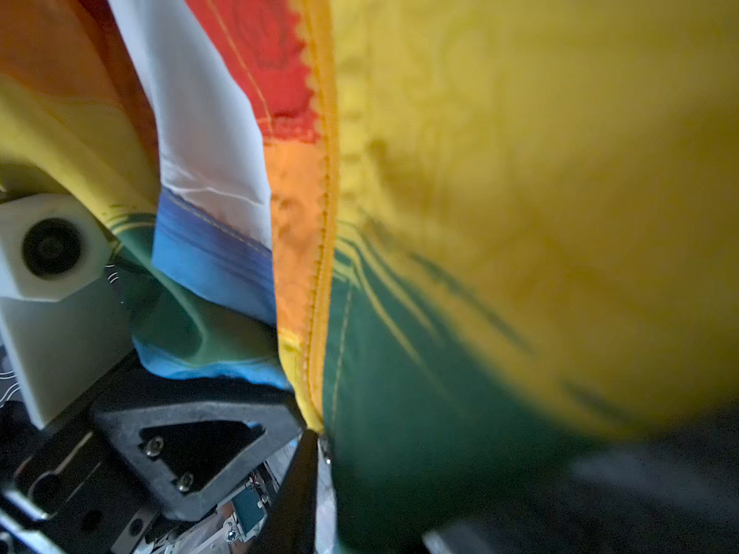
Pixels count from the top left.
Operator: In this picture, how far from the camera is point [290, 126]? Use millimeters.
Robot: Its depth is about 68 millimeters.
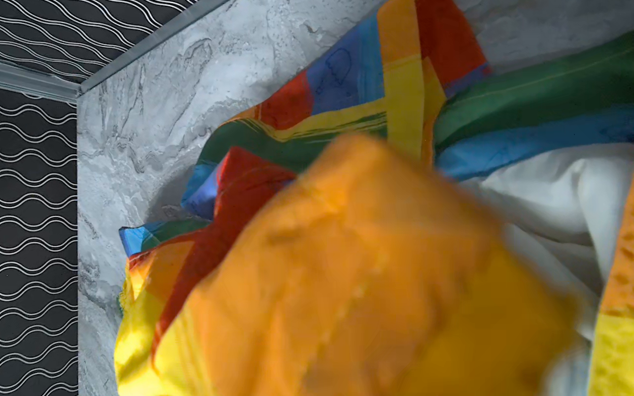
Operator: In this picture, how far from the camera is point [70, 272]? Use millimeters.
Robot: Its depth is about 605 millimeters.
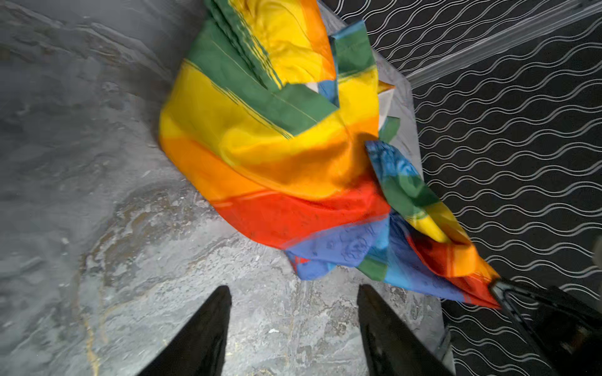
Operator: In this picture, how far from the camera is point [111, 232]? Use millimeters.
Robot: Its depth is about 153 millimeters.
